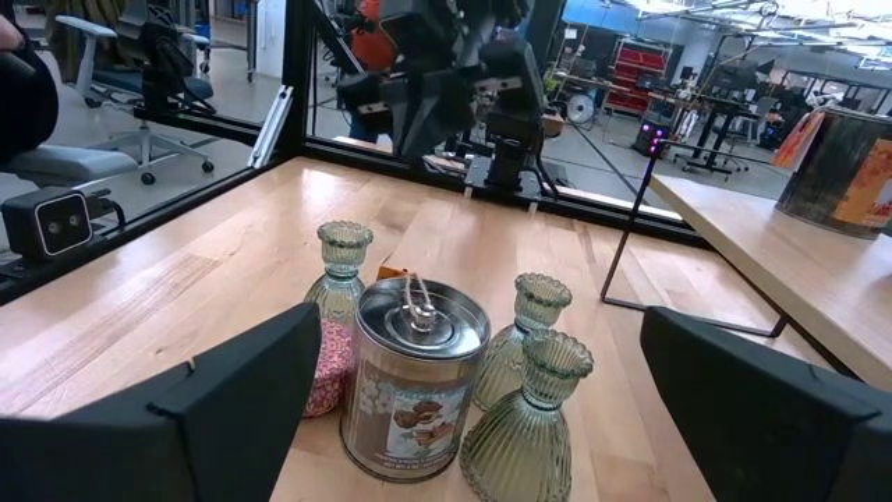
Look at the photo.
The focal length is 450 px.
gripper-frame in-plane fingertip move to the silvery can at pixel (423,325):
2.1 centimeters left, 6.1 centimeters down
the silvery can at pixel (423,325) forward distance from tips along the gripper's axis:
10.7 centimeters
